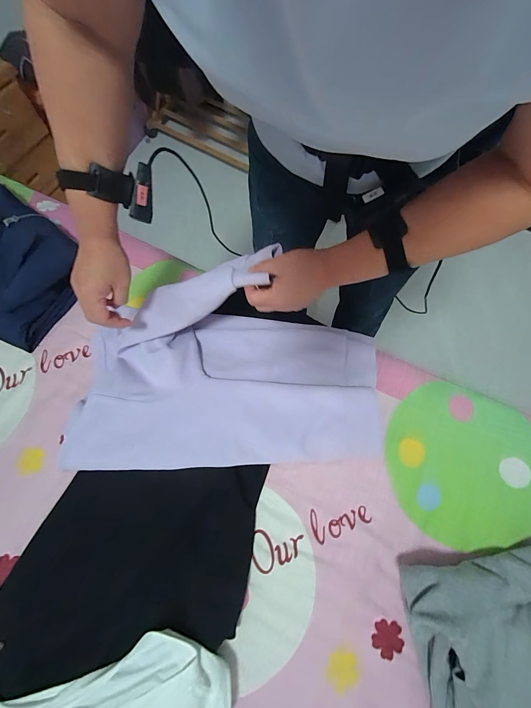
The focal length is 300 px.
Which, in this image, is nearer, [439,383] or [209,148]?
[439,383]

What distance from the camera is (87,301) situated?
41.2cm

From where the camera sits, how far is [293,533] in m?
0.50

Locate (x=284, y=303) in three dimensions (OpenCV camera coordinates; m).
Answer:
(0.026, -0.067, 0.403)

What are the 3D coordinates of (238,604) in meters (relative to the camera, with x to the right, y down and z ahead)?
(-0.040, 0.369, 0.442)

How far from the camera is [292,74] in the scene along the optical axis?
182 millimetres

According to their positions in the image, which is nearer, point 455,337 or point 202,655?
point 202,655

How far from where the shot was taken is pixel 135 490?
0.48 metres

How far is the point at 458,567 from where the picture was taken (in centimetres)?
44.4

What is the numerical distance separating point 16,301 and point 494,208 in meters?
0.76

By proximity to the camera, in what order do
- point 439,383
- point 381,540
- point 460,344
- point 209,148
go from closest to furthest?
point 381,540
point 439,383
point 460,344
point 209,148

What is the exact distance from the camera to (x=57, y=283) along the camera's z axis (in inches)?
24.43

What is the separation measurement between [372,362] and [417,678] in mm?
464

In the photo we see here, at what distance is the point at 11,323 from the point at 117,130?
433 millimetres

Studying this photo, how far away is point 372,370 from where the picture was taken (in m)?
0.54

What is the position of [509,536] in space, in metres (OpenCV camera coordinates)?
(0.388, 0.290, 0.476)

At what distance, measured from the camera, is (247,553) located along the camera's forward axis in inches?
18.85

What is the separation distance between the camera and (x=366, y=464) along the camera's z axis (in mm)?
529

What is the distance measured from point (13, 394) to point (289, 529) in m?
0.57

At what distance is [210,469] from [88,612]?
23.6 centimetres

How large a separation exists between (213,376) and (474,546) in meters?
0.50

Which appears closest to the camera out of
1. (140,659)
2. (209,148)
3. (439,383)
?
(140,659)

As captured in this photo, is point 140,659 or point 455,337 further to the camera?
point 455,337
